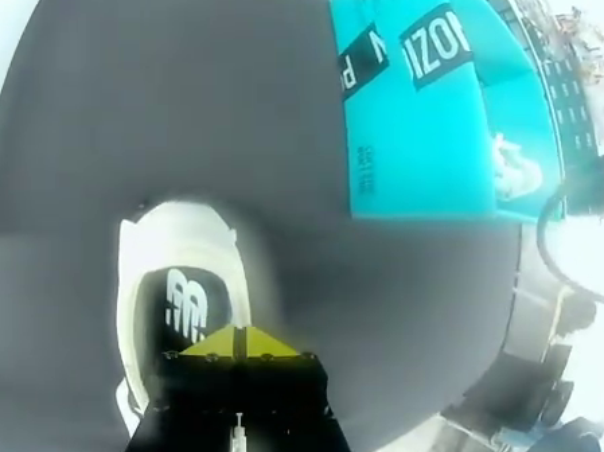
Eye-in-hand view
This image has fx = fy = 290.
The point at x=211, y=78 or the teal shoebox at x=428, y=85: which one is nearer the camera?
The teal shoebox at x=428, y=85.
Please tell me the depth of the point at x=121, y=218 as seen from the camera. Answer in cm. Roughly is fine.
Approximately 19 centimetres.
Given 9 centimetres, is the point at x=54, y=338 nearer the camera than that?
Nope.
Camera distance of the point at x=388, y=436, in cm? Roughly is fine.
Approximately 37 centimetres.
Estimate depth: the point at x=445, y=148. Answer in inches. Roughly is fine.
Approximately 7 inches.
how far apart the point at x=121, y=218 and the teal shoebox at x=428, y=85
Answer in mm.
Approximately 261 millimetres.
